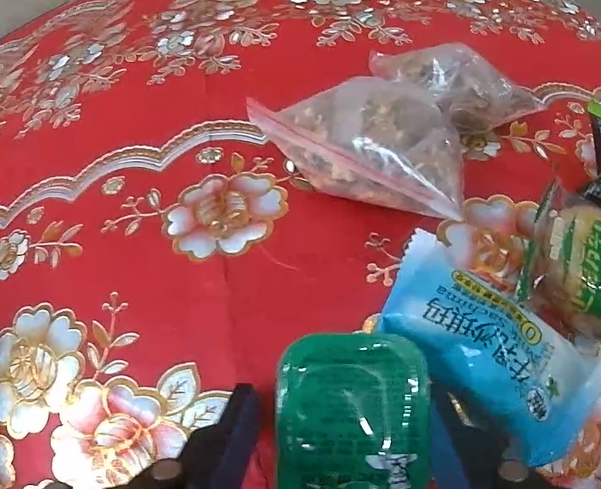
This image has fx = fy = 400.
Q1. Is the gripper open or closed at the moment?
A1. Open, around the green item

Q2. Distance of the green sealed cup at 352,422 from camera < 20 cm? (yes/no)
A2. Yes

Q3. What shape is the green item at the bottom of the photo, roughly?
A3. Rectangular

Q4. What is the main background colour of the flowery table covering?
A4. Bright red

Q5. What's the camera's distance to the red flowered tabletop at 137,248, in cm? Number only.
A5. 15.7

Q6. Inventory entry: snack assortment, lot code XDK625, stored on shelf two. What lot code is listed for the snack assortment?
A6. The lot code listed is XDK625.

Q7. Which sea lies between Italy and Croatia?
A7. The Adriatic Sea

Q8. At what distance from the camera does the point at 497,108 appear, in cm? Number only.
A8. 15.3

